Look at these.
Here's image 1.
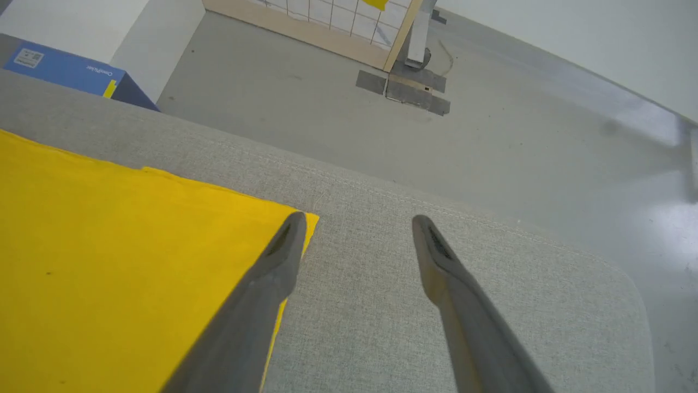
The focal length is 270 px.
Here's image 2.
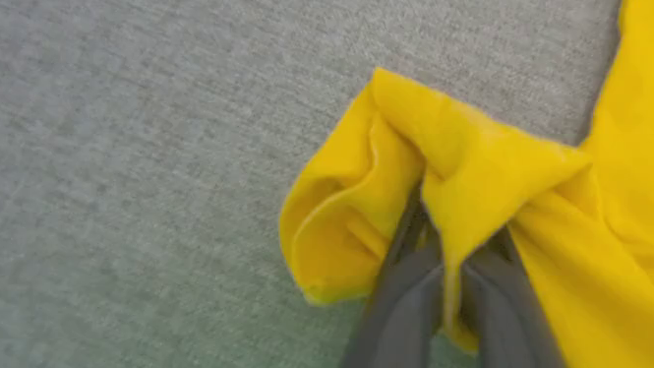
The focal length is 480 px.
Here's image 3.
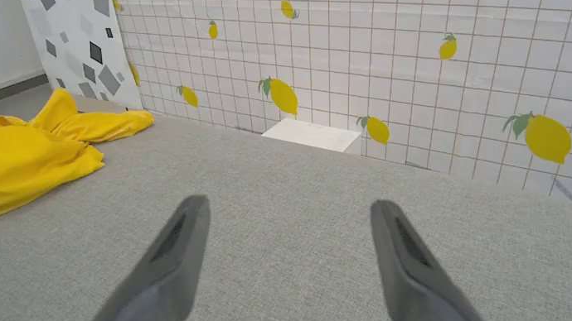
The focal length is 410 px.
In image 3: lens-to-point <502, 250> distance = 0.293 m
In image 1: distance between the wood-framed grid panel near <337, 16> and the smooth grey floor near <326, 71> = 0.132 m
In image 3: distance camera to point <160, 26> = 1.161 m
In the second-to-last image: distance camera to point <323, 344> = 0.099 m
